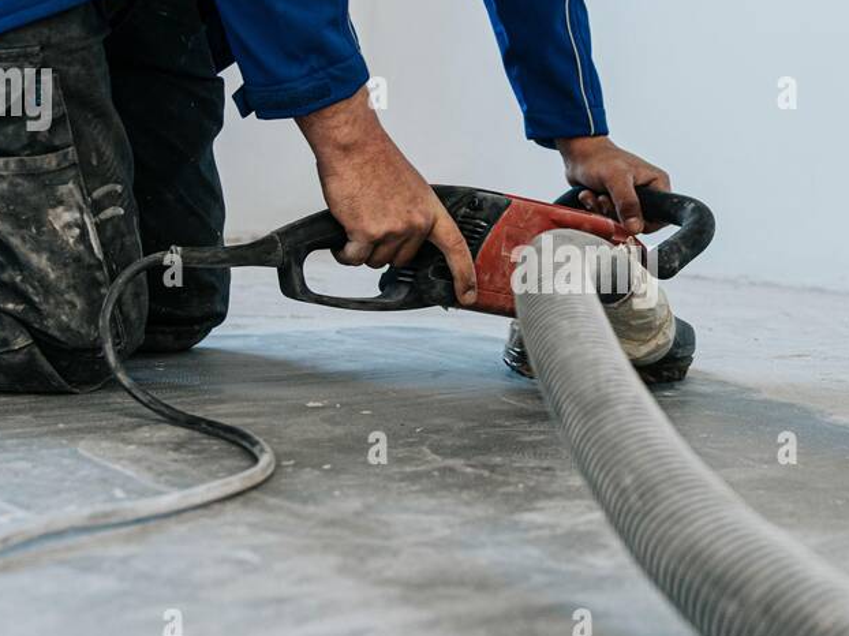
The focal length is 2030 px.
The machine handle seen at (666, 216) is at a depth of 78.6 in.
